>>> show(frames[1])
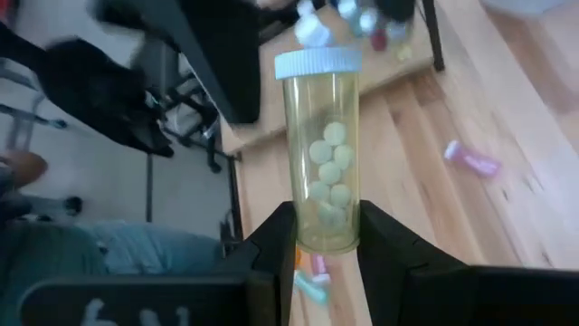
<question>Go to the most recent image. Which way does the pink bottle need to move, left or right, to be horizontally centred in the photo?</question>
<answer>left</answer>
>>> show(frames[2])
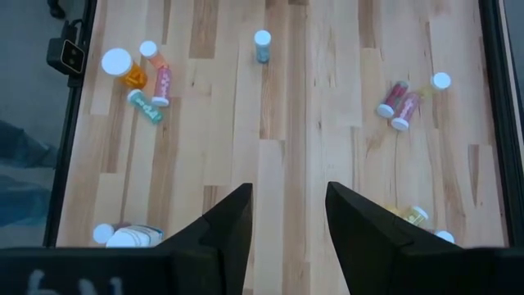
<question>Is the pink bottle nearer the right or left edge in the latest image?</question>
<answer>right</answer>
